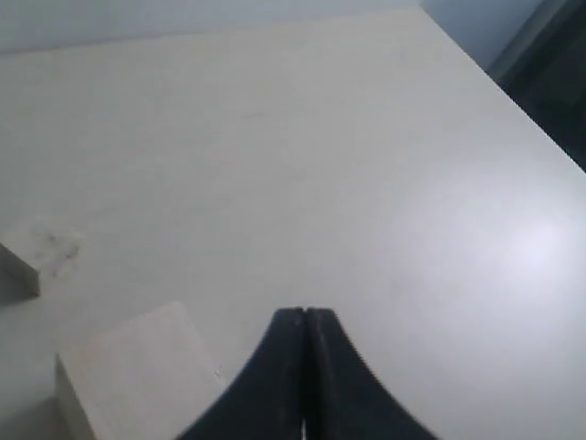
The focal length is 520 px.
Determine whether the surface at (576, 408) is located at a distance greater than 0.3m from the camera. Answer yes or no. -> yes
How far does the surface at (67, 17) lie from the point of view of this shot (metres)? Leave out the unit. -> 0.533
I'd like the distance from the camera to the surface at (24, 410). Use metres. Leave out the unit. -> 0.360
